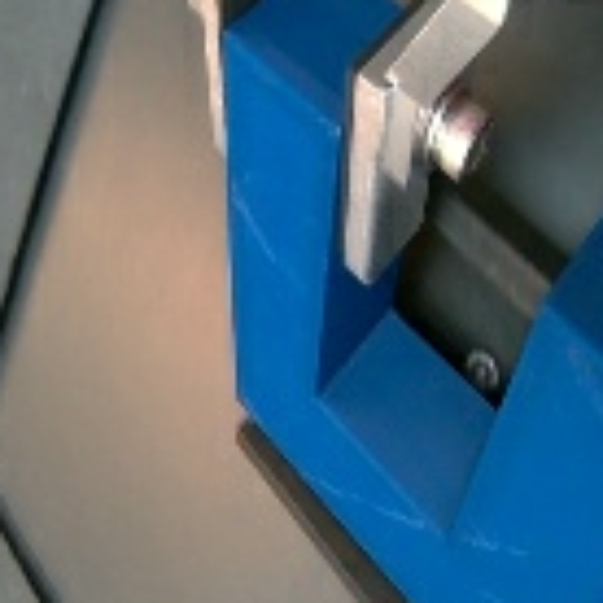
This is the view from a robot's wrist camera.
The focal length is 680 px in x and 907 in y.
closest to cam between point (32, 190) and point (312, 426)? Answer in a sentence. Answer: Point (32, 190) and point (312, 426) differ in depth, and the closer of them is point (312, 426).
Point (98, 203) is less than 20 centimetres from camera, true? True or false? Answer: False
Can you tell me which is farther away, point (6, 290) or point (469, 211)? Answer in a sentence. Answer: Between point (469, 211) and point (6, 290), the one that lies farther from the camera is point (6, 290).
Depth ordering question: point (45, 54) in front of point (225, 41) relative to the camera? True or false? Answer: False
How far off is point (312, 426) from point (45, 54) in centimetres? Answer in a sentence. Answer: The Euclidean distance from point (45, 54) to point (312, 426) measures 18.2 centimetres.
